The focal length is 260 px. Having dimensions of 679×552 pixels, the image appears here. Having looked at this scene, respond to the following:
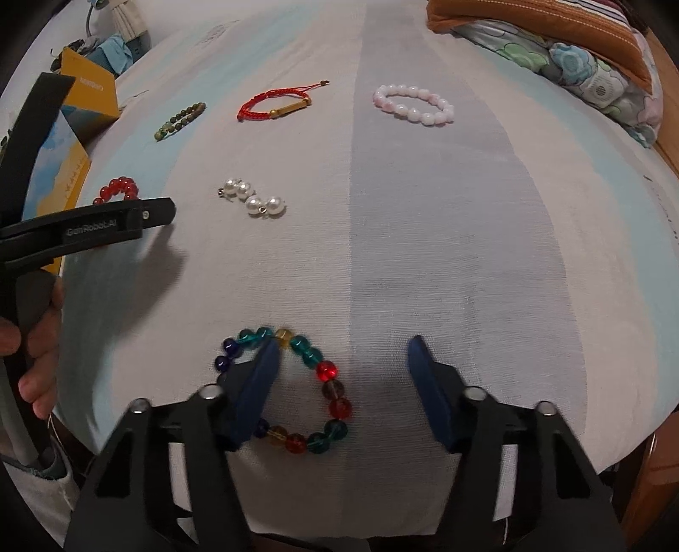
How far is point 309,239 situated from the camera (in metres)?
0.141

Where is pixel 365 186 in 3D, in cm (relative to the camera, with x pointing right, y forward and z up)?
(1.2, 15.6, 5.6)

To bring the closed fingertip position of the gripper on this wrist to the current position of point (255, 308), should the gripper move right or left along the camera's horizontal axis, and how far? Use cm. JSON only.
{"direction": "left", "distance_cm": 4.7}

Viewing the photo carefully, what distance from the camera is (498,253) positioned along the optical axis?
13.5 centimetres

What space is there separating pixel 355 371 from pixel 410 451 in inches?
1.81

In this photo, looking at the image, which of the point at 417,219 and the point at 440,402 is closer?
the point at 440,402

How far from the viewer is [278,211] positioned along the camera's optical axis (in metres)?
0.145

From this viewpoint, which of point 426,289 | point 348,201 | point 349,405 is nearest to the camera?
point 349,405

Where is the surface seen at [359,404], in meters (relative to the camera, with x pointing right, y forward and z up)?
(0.006, 0.106, -0.056)

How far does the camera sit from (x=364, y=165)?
6.47 inches

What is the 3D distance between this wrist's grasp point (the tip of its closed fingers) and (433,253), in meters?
0.068

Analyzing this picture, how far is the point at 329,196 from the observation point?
0.153 m

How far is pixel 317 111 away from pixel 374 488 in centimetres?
26.8

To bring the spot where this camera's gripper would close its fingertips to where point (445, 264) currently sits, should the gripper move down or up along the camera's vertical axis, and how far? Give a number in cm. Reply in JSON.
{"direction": "up", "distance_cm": 4.3}

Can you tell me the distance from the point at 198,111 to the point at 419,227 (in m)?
0.266

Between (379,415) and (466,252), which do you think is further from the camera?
(466,252)

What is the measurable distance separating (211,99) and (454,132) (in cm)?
28.1

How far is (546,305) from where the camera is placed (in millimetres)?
120

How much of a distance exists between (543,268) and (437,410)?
0.395ft

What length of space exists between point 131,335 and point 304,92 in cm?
25.3

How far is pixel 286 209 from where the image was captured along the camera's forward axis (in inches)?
5.91

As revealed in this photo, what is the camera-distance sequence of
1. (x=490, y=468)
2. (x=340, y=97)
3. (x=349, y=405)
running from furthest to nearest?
(x=340, y=97), (x=349, y=405), (x=490, y=468)

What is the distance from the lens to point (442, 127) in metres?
0.188

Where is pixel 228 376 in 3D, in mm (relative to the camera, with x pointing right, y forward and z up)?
(-42, 81, -36)

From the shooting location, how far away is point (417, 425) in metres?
0.100

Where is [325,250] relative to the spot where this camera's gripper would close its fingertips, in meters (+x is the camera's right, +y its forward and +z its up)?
(-0.012, 0.009, 0.051)
